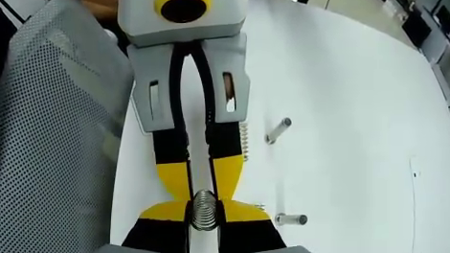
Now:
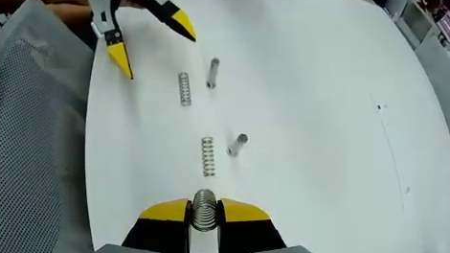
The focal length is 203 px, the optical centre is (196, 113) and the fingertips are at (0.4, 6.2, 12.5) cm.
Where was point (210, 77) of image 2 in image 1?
[272, 131]
